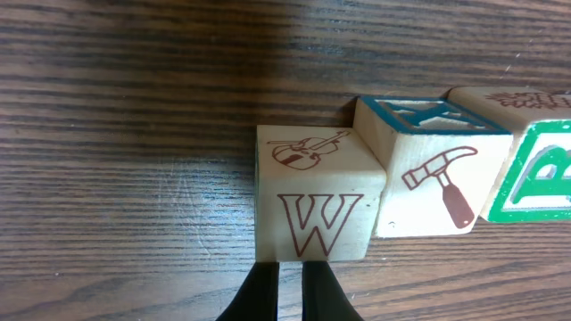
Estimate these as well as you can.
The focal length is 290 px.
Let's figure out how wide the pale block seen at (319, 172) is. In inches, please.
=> The width across the pale block seen at (319, 172) works out to 1.2in.
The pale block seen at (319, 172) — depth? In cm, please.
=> Along the camera's viewing axis, the pale block seen at (319, 172) is 6.6cm out.
